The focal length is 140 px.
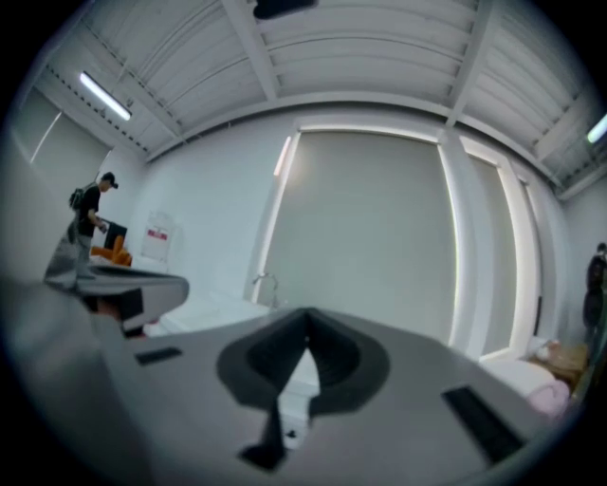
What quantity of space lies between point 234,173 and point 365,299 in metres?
1.505

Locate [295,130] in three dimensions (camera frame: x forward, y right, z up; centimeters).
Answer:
(128.9, -11.9, 115.2)

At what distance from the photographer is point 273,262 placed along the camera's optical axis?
42.22 inches

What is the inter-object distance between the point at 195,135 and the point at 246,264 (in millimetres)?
2383

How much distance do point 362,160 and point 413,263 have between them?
3.120 ft

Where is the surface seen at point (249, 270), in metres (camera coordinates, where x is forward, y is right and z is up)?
(0.916, -0.385, -0.208)

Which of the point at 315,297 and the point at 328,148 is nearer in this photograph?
the point at 315,297

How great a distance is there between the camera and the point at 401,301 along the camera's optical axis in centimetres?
81.7

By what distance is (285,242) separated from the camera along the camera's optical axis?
42.96 inches

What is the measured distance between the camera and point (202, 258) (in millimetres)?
1007

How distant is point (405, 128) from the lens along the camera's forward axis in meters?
1.048

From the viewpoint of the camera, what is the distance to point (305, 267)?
1.012m

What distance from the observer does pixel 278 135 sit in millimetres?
1202

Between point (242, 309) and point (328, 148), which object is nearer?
point (242, 309)

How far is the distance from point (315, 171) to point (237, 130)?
1.207 m

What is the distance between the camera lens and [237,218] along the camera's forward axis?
3.355 ft

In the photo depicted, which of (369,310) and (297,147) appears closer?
(369,310)
